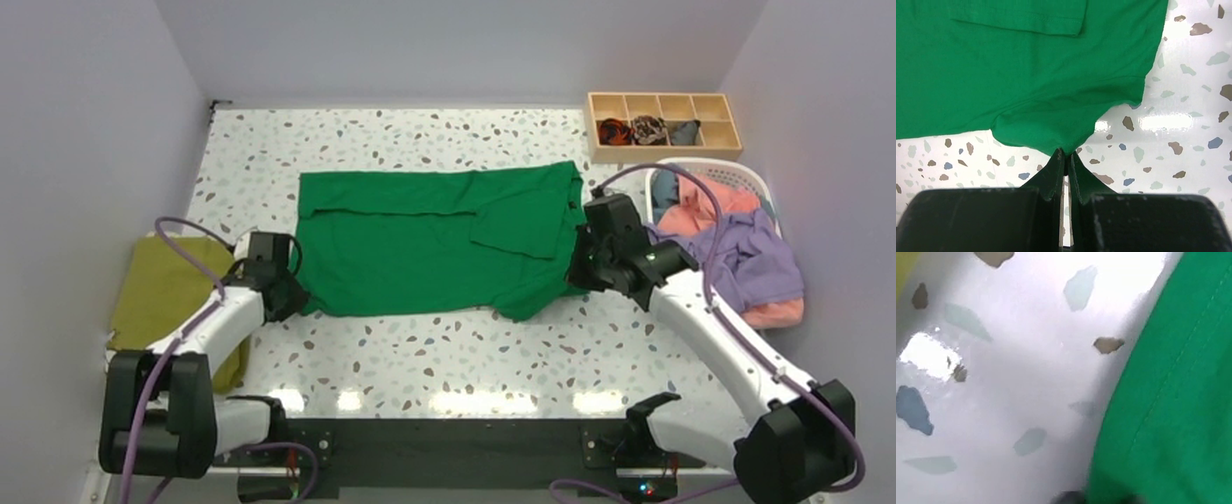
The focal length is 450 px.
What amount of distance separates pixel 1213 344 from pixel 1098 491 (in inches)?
2.32

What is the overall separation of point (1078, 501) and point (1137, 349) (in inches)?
1.89

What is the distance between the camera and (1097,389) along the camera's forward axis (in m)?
0.14

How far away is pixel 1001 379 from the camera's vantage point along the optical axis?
0.14 metres

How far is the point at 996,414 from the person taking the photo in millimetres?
142

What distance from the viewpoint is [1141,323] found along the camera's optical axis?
137 mm

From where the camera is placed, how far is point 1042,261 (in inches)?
5.22

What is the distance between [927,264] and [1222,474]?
110 millimetres

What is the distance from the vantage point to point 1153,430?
14.1cm

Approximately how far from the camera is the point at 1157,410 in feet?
0.46

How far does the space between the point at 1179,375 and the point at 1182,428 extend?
0.02 meters

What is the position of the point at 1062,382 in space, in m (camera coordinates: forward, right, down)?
(0.140, 0.000, 0.002)

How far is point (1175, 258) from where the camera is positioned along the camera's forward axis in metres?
0.13

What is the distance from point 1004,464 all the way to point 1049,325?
46 millimetres

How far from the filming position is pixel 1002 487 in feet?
0.48

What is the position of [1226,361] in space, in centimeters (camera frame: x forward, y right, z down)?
(13.7, 5.1, -0.5)

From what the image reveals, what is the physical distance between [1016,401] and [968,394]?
0.01 meters

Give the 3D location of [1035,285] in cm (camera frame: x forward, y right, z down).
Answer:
(13.4, -0.8, -2.6)
